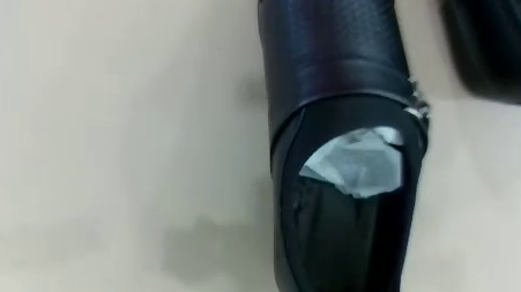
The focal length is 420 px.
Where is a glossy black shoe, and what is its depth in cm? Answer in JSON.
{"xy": [348, 111], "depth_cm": 17.4}
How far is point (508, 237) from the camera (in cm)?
29.5
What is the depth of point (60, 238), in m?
0.268
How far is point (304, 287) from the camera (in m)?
0.197
